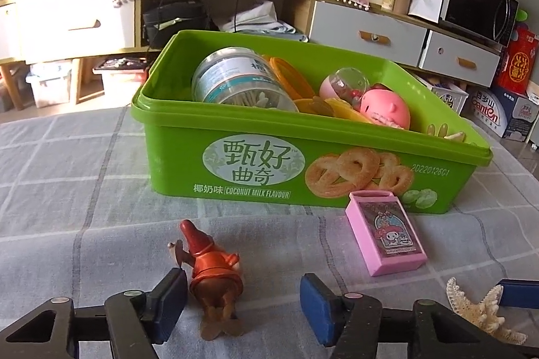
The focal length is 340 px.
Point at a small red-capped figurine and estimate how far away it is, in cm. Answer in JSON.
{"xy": [216, 285], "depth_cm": 14.9}
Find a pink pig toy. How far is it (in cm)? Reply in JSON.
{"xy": [380, 105], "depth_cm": 26.8}
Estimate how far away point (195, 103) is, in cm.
17.0
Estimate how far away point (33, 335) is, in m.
0.074
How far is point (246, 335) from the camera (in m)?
0.148
